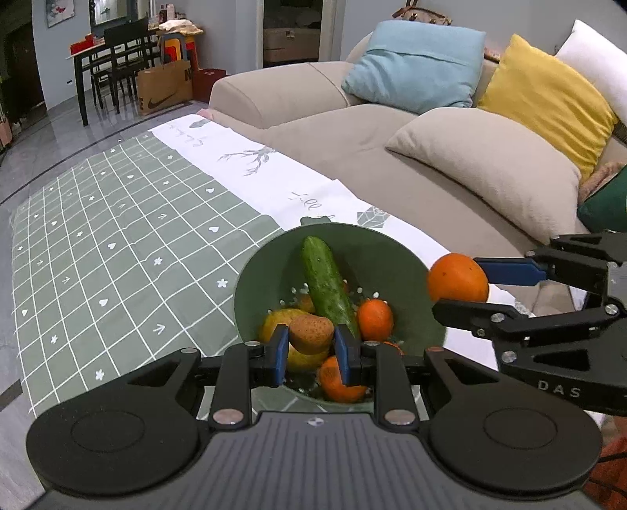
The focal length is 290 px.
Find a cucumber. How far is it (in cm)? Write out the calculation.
Location: (332, 303)
Opposite edges: (311, 296), (343, 284)
Apparent size = √((343 - 311)² + (296 - 284)²) = 34 px
Actual size ≈ 3.5 cm
Distance from the camera = focal length × actual size / apparent size = 290 × 3.5 / 34 = 29.9 cm
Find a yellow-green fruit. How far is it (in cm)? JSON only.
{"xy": [279, 316], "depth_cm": 26.2}
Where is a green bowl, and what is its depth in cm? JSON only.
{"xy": [373, 263], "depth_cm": 32.9}
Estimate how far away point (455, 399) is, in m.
0.062
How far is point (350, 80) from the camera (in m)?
0.843
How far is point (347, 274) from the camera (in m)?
0.352
